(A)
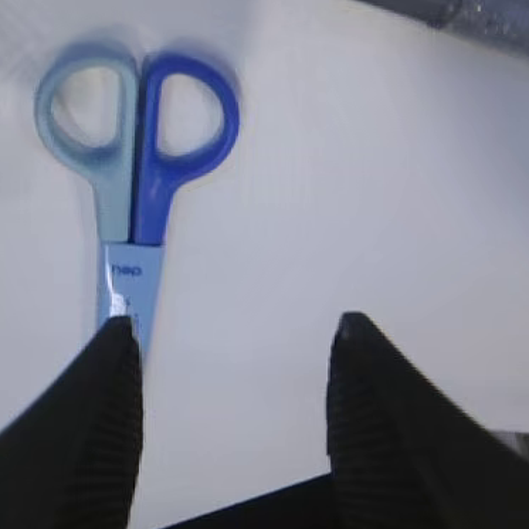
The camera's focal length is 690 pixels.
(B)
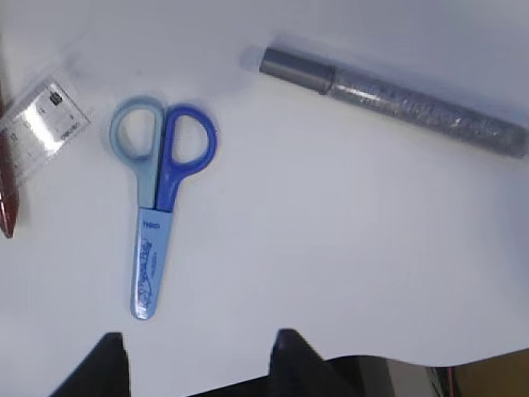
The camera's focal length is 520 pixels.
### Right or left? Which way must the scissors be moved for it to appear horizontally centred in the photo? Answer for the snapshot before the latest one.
right

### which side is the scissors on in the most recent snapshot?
left

